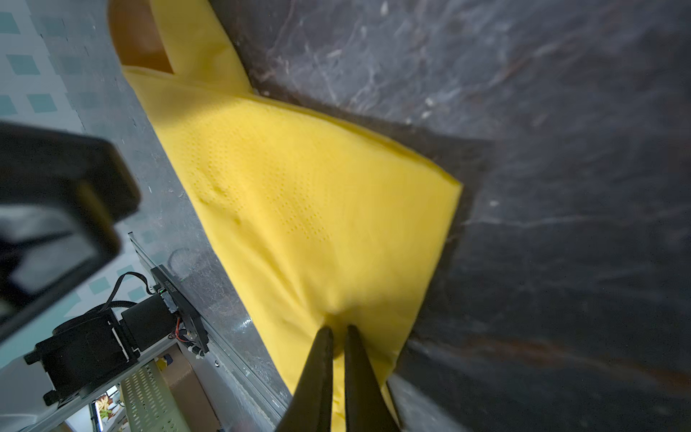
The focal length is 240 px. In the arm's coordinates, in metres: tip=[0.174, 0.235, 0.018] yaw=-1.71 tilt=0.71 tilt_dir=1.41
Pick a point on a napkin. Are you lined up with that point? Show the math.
Napkin: pixel (299, 194)
Spot straight below the gripper: (349, 330)
Gap right in the image ~ -0.013 m
Gap up in the image ~ 0.057 m
Image right, in the arm's axes = (cos(yaw), sin(yaw)) = (cos(-1.71), sin(-1.71)) = (-0.139, -0.990)
Image up, in the arm's axes = (-sin(yaw), cos(yaw)) = (0.990, -0.139)
Move = gap right * image right + gap up * image up = -0.013 * (-0.139, -0.990) + 0.057 * (0.990, -0.139) = (0.058, 0.005) m
Goal = tip + move = (0.174, 0.235) + (0.058, 0.005) = (0.232, 0.240) m
Distance to move = sqrt(0.058**2 + 0.005**2) = 0.058 m
Lined up (within 0.02 m)? 0.058 >= 0.02, so no
